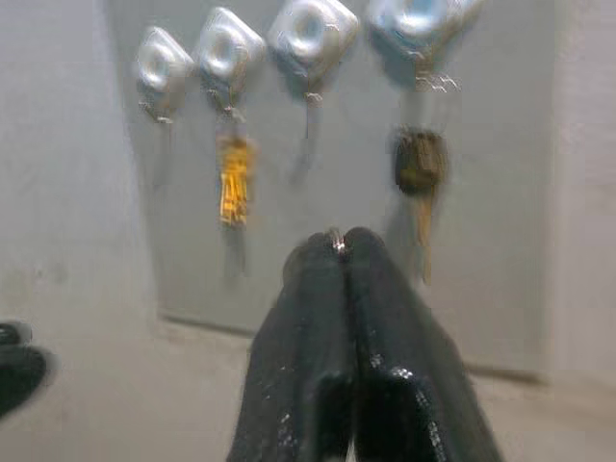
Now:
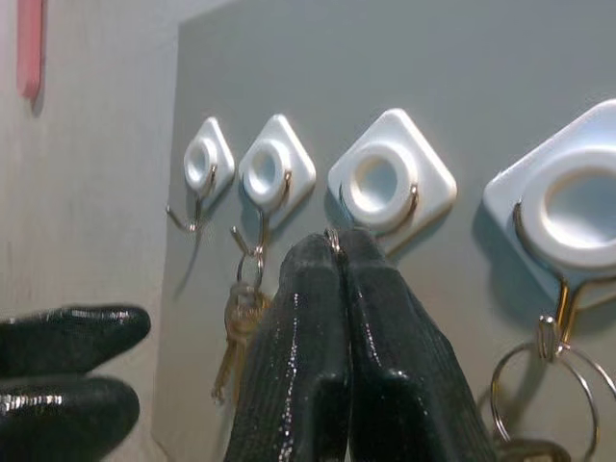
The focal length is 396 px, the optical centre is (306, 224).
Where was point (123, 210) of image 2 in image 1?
[66, 146]
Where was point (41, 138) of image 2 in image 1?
out of view
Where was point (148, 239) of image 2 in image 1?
[108, 157]
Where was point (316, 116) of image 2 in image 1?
[252, 1]
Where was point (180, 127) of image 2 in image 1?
[120, 46]
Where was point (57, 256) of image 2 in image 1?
out of view
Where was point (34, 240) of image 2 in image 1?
out of view
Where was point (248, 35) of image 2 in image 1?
out of view
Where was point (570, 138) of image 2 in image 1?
out of view
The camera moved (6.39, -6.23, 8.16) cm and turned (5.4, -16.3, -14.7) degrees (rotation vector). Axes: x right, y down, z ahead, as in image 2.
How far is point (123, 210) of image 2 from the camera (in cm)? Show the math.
Match in image 1: (66, 146)
Lens distortion: small
Corrected for the turn = (66, 146) rotated by (-5.4, 16.3, 14.7) degrees = (221, 153)
Disparity in x = 221 - 123 = 98 px
Pixels from centre = 221 - 306 = -85 px
Depth = (focal length × move right - pixels from centre × move ahead) / disparity = (396 × 6.39 - (-85) × 8.16) / 98 = (2530.44 - (-693.6)) / 98 = 3224.04 / 98 = 32.9 cm
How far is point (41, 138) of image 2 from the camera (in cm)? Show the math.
Match in image 1: out of view, so can't triangulate
Estimated depth ≈ 52.3 cm
